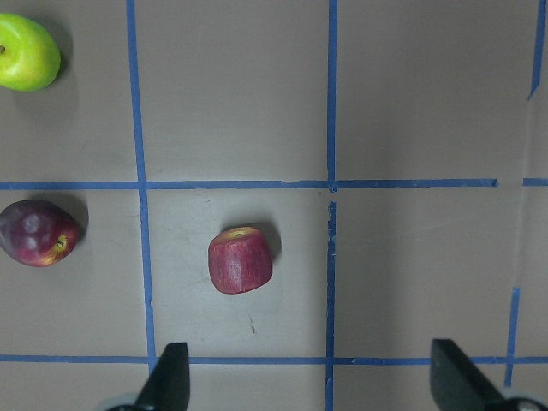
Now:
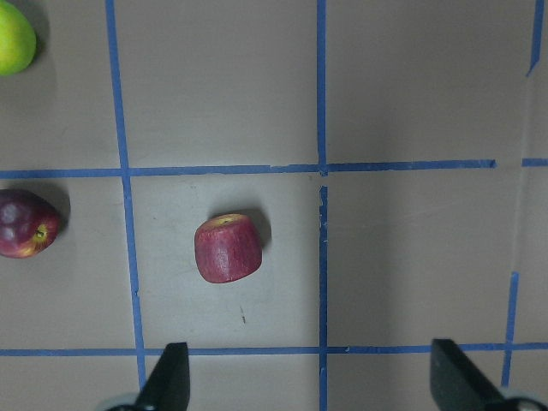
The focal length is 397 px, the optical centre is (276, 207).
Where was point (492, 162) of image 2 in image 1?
[494, 181]
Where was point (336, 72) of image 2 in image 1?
[346, 93]
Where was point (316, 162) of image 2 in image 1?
[325, 178]
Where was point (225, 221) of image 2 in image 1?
[238, 234]
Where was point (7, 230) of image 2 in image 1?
[29, 240]
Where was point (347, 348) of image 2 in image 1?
[353, 360]
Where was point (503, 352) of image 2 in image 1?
[504, 365]
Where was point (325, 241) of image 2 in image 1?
[333, 254]
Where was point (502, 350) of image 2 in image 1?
[503, 364]
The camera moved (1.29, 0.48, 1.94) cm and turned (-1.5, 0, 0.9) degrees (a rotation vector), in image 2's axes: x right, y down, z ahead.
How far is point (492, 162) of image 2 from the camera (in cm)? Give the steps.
In image 1: (494, 181)
Lens distortion: small
With the camera's turn undone = (494, 181) rotated by (1.5, 0, -0.9) degrees = (494, 167)
Disparity in y = 167 - 162 = 5 px, too small to triangulate
Estimated depth ~ 46.9 cm
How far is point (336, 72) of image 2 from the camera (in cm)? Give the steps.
In image 1: (346, 93)
Lens distortion: small
With the camera's turn undone = (346, 93) rotated by (1.5, 0, -0.9) degrees = (345, 81)
Disparity in x = 345 - 336 = 9 px, too small to triangulate
Estimated depth ~ 45.5 cm
